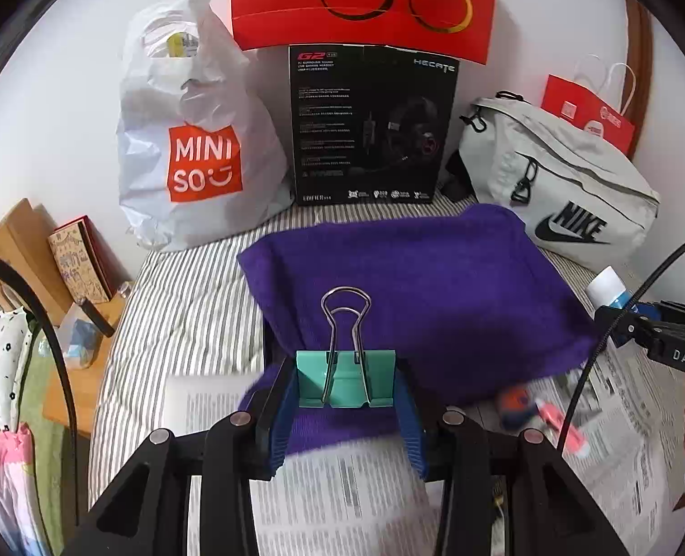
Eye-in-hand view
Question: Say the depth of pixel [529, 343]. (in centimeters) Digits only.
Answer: 23.4

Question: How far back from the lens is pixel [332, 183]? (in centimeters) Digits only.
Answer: 37.4

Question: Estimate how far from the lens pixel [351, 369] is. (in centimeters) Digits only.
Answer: 10.9

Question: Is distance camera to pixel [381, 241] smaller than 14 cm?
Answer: no

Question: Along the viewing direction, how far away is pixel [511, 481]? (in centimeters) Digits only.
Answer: 5.0

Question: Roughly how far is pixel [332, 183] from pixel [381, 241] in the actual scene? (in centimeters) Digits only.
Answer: 12.3

